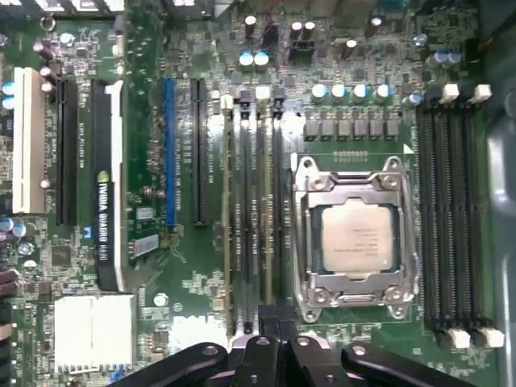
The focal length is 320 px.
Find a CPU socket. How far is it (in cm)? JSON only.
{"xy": [355, 257], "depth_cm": 19.4}
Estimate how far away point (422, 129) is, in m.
0.20
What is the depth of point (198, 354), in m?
0.10
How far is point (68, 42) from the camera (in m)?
0.20
